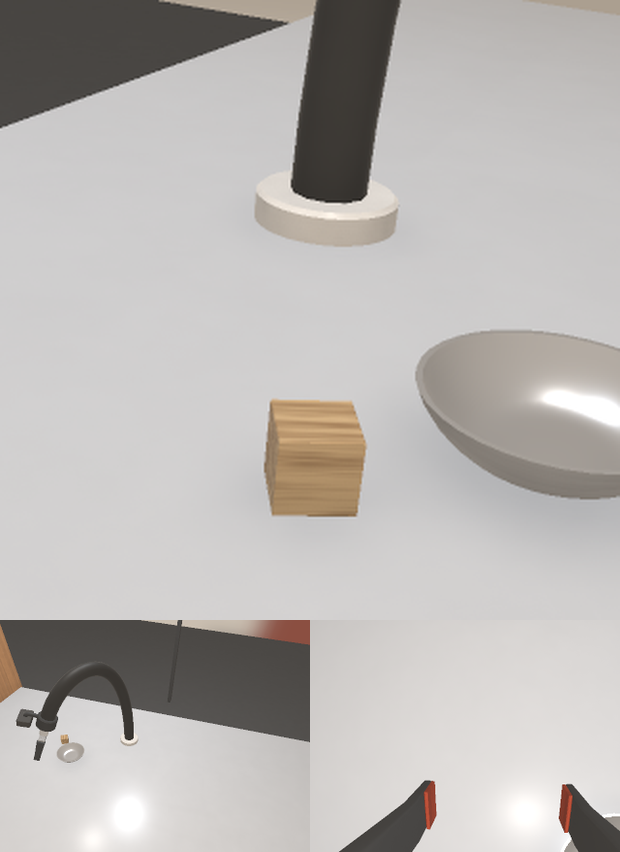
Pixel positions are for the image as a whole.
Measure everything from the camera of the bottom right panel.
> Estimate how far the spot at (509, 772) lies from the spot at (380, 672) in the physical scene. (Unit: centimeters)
20.6 centimetres
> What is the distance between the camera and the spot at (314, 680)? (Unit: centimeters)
35.8 centimetres
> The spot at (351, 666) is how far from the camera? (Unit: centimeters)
35.5 centimetres
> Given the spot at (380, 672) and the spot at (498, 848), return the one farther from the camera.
the spot at (380, 672)
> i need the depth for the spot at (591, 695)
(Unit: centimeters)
31.1 centimetres
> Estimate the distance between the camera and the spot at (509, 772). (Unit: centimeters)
30.4 centimetres
